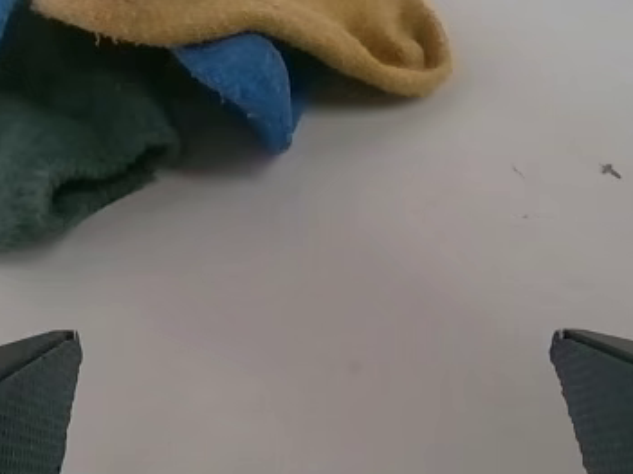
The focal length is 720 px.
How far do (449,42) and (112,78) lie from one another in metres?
0.163

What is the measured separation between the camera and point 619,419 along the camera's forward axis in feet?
0.289

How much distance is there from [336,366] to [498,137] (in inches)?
5.31

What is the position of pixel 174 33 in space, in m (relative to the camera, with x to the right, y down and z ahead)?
(-0.044, -0.063, 0.223)

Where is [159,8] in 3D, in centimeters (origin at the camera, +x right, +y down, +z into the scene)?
(-4.9, -7.0, 22.3)

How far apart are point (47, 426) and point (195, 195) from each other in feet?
0.491

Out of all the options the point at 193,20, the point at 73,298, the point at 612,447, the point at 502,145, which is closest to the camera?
the point at 612,447

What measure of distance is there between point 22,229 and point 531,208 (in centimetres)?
16.7

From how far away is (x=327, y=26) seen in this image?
272 millimetres

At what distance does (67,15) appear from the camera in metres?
0.216

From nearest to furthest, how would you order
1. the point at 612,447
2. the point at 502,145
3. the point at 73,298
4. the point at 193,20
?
the point at 612,447 < the point at 73,298 < the point at 193,20 < the point at 502,145

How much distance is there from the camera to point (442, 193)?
0.252m

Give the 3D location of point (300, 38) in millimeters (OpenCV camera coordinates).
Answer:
(-6, -69, 256)

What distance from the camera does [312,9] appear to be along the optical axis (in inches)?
10.85

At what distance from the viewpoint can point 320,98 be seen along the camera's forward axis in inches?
11.22

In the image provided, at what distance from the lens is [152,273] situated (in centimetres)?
20.2

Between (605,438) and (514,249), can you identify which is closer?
(605,438)

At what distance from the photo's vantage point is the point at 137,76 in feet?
0.792

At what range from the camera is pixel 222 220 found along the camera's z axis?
8.79 inches

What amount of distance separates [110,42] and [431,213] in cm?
12.4

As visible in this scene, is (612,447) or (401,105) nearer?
(612,447)

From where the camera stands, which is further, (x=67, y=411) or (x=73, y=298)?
(x=73, y=298)

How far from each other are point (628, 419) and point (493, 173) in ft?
0.609
